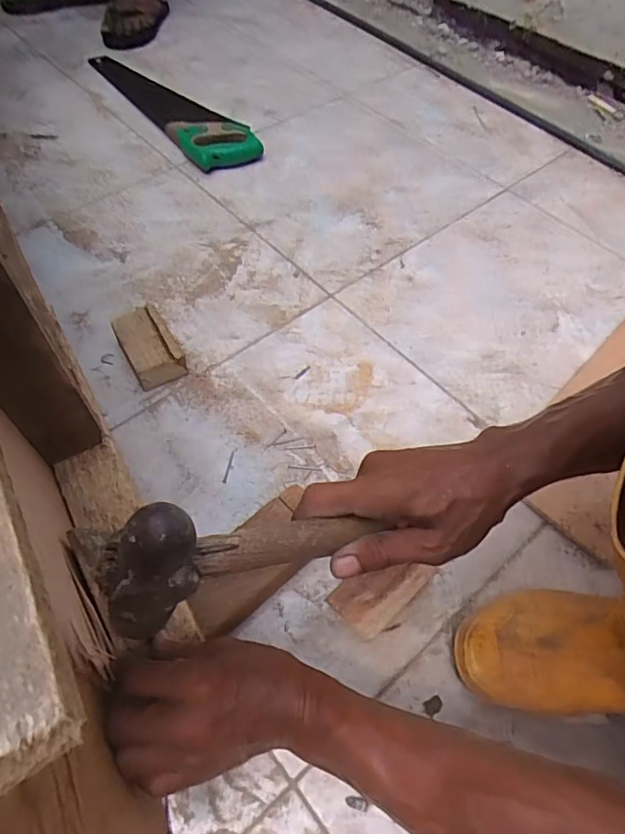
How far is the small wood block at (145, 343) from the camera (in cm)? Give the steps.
Endpoints: (131, 310), (169, 383)
Real size ≈ 10.2 cm
Size in pixels = sqrt((169 - 131)^2 + (383 - 310)^2) = 82 px
Focal length ≈ 510 px
Distance = focal length * real size / size in pixels = 510 * 10.2 / 82 = 63.4 cm
